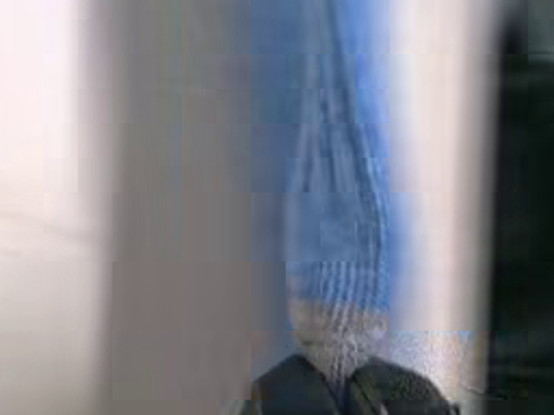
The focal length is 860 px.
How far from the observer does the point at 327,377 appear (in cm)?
8.8

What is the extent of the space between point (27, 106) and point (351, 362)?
0.06 m

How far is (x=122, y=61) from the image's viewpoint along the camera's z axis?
5.13 inches

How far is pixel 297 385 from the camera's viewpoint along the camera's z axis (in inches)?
3.12

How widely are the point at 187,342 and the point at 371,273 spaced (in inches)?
1.41

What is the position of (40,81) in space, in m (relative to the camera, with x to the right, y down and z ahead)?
(-0.033, -0.017, 0.120)

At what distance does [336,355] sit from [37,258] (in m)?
0.04

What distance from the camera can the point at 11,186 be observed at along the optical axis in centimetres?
11.2

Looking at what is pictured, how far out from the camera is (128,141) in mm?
126

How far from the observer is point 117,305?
0.12 m

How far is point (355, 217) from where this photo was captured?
9.8 cm

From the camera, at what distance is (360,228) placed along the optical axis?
0.10 meters

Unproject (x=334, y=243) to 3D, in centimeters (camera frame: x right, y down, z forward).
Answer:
(0.7, 0.4, 9.8)

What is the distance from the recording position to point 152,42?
135 mm

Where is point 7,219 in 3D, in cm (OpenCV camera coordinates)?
(-3.5, 0.2, 11.0)
